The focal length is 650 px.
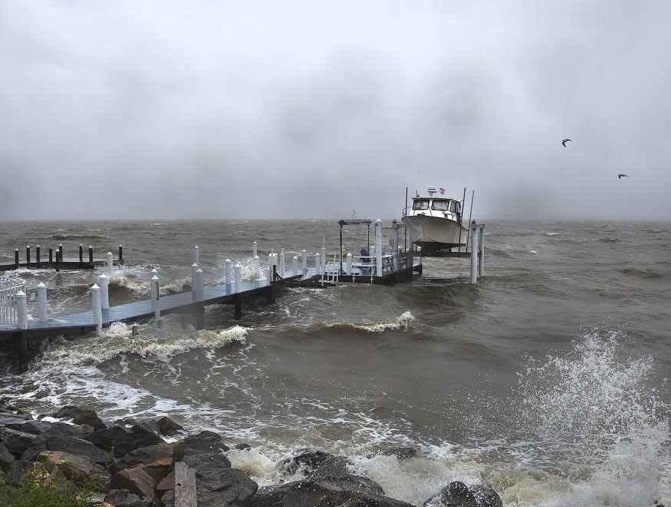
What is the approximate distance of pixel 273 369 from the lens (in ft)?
56.3

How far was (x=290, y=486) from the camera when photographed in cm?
804

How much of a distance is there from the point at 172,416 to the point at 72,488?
6.92m

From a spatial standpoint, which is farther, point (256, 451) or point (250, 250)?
point (250, 250)

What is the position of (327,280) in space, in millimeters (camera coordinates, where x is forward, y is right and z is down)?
(30555, -353, 1281)

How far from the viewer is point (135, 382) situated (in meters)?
15.5

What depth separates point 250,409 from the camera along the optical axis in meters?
13.6

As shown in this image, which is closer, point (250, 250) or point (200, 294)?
point (200, 294)

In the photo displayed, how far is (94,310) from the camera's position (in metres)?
18.2

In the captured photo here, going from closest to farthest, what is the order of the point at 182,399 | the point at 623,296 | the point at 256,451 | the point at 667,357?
the point at 256,451 < the point at 182,399 < the point at 667,357 < the point at 623,296

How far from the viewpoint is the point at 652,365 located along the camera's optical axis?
17561 mm

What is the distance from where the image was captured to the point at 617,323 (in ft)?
81.2

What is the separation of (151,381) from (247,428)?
4.49 meters

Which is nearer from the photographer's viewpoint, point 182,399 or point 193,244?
point 182,399

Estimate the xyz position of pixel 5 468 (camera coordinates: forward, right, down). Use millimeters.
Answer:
(8002, -4096, 2682)

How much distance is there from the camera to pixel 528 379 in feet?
53.2

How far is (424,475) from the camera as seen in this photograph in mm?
9416

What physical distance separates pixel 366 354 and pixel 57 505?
14.3 metres

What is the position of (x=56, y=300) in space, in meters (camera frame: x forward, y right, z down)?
(30.13, -12.85, 2.18)

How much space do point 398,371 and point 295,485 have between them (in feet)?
30.6

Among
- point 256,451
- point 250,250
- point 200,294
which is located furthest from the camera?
point 250,250

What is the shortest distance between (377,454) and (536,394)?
6058 millimetres

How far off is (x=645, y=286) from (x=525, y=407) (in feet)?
95.2
